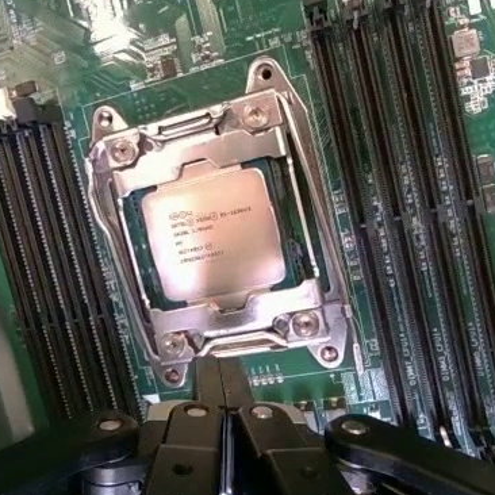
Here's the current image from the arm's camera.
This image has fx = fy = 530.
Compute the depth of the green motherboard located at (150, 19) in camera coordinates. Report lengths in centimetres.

17.9 cm

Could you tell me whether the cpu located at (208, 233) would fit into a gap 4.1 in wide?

yes

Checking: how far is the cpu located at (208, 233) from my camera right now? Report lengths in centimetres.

17.7 cm

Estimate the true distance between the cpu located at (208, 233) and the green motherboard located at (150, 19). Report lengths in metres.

0.075 m

